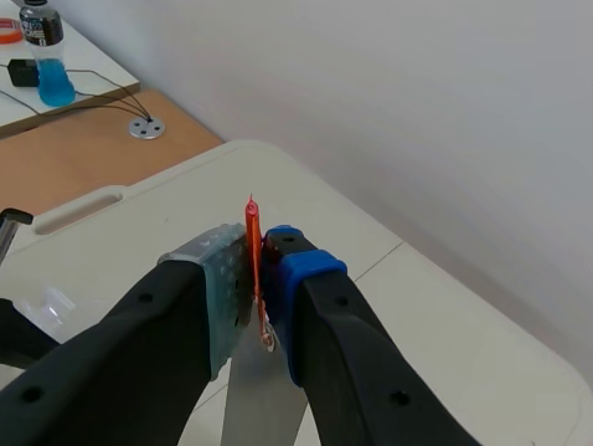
How much distance lies between point (398, 19) and point (233, 193), point to point (m)? Format: JSON
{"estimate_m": 0.307}
How much distance lies between point (98, 20) and point (517, 249), point to point (m)? Format: JSON
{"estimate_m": 1.048}
How much distance lies between point (39, 246) and point (179, 83), point to point (m)? Format: JSON
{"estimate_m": 0.616}
0.31 m — is point (517, 249) closer than that to the camera? Format: JSON
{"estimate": false}
In this picture, how far from the camera is point (179, 83) (m)? Format: JSON
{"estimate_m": 1.037}
Which is farther out, point (398, 19) or point (570, 139)? Format: JSON
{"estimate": "point (398, 19)"}
What's the camera depth reading for point (39, 246) (m)? Format: JSON
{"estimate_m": 0.510}
